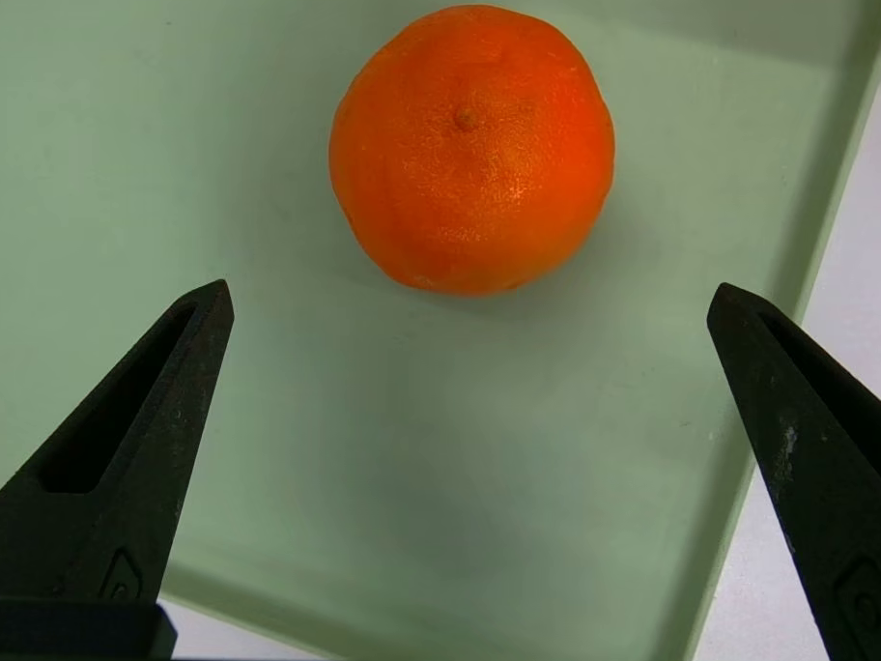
Question: Compute the depth of the mandarin at (470, 149) in camera coordinates. No need to be exact.
Answer: 14 centimetres.

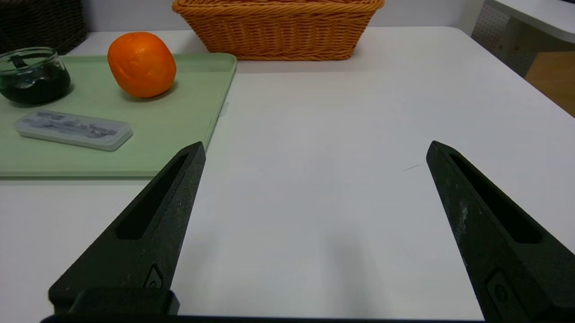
Question: Compute the depth of the flat grey case at (73, 129) in camera coordinates. No need to be exact.
Answer: 30 centimetres.

